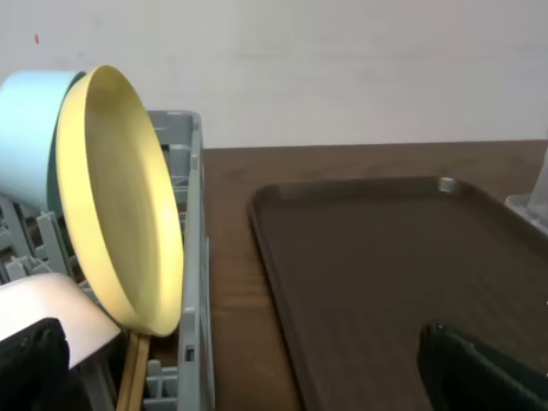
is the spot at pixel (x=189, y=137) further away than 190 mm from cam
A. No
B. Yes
B.

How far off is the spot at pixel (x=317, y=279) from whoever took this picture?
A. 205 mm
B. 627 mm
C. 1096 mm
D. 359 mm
D.

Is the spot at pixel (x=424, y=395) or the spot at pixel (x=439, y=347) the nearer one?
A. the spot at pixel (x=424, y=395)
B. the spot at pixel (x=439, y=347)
B.

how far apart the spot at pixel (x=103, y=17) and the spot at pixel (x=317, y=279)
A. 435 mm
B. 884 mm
A.

